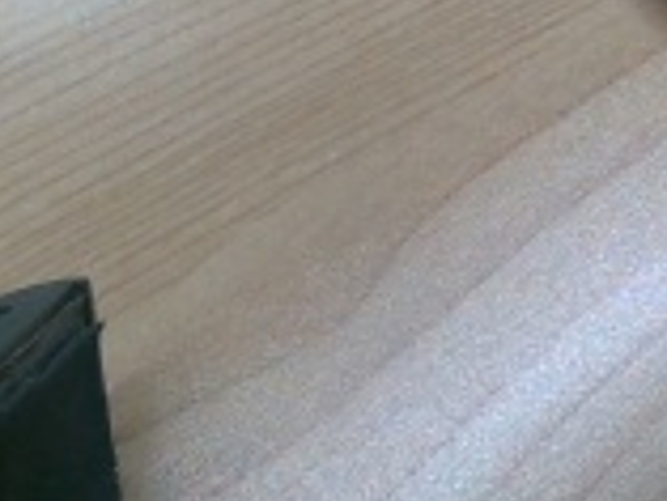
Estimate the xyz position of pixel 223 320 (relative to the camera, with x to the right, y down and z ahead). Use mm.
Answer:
(-13, 9, 112)

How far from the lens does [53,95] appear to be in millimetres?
131

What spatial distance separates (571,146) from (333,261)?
0.117 feet

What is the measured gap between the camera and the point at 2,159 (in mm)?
126

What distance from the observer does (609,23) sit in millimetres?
133

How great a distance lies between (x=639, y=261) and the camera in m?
0.112

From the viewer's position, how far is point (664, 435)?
101 millimetres

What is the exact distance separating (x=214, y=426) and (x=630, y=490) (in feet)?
0.155

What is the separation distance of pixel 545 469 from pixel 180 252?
0.052 metres

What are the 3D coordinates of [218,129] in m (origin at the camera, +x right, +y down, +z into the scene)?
(-0.015, -0.016, 0.126)

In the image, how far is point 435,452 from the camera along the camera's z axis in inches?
3.99

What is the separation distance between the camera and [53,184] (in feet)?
0.404

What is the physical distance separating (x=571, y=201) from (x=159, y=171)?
0.053 meters

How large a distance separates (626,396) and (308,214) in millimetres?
45

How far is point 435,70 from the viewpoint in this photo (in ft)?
0.425

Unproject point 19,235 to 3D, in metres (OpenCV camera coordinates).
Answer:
(-0.039, -0.001, 0.120)

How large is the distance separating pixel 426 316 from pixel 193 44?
53mm

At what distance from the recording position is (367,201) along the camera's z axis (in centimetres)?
11.9
